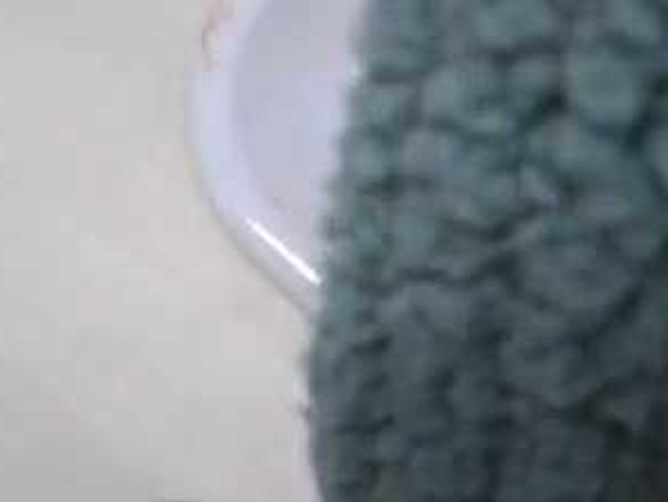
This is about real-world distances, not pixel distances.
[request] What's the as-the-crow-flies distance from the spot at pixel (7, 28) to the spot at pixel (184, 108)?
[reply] 3.7 centimeters
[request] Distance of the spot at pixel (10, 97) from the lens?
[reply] 19.2 centimeters
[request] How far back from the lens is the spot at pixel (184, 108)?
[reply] 18.3 centimeters
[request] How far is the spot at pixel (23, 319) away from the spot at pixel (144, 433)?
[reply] 2.8 centimeters
